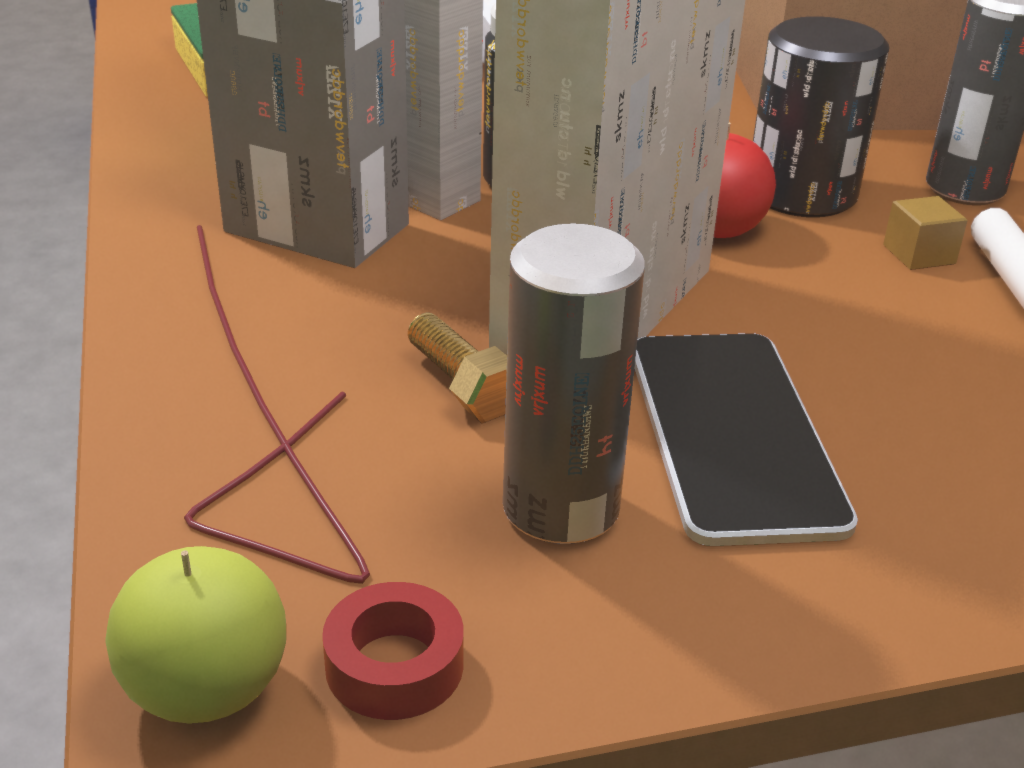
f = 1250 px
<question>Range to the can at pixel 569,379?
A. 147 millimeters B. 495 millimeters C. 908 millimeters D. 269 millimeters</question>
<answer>B</answer>
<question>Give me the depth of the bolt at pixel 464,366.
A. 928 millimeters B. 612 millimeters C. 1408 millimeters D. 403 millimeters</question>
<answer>B</answer>
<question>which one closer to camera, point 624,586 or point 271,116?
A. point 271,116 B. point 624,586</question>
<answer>B</answer>
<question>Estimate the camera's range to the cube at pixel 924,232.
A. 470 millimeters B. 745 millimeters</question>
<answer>B</answer>
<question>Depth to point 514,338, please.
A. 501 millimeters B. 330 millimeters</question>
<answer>A</answer>
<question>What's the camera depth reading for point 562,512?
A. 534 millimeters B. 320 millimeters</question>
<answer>A</answer>
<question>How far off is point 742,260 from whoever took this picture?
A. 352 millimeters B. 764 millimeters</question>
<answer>B</answer>
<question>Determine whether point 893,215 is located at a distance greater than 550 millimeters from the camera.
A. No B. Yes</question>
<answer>B</answer>
